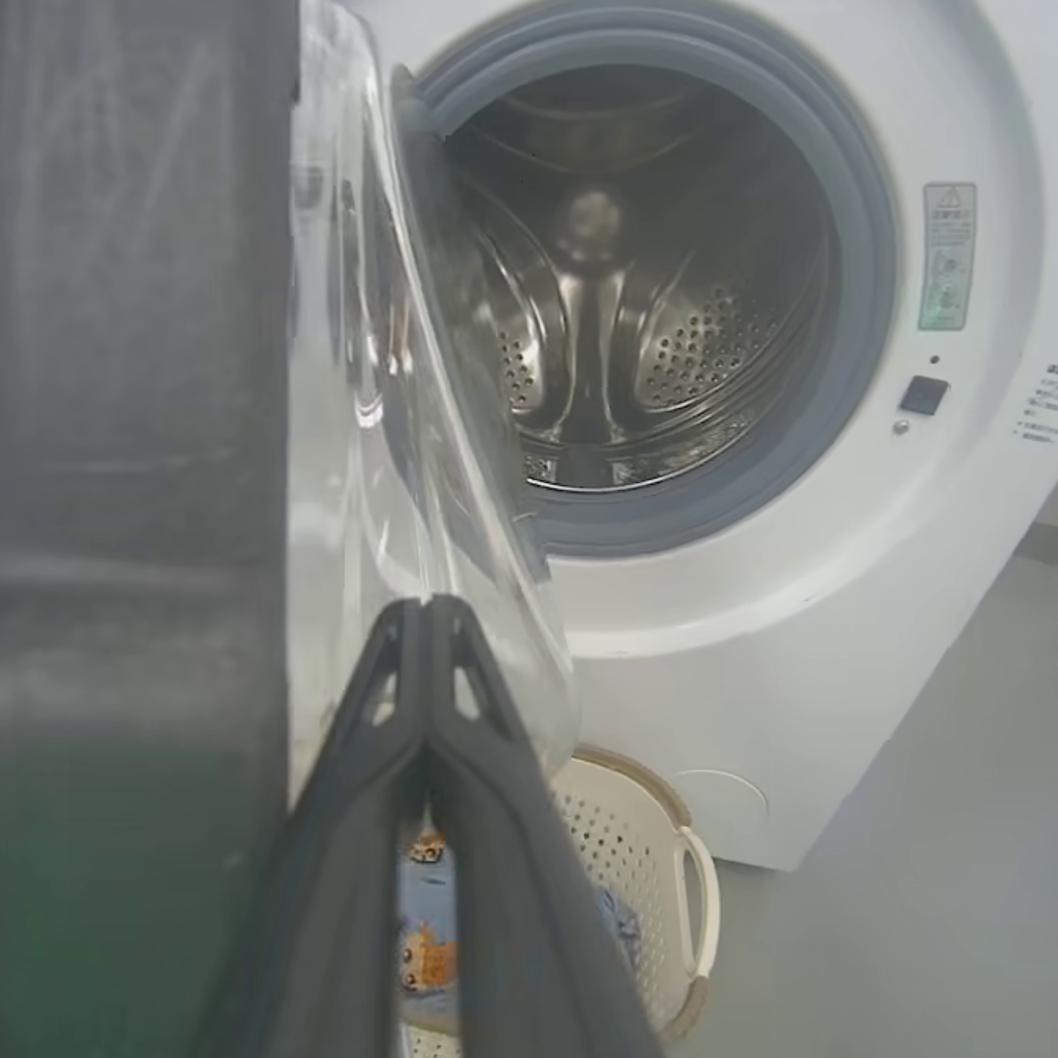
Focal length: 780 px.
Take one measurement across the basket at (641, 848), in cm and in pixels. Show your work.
Real span ≈ 17.8 cm
Edge pixels: (600, 750), (704, 996)
Span in the image = √((704 − 600)² + (996 − 750)²) = 267 px
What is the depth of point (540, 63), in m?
0.386
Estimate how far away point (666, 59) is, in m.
0.379
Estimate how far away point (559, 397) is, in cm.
54.0
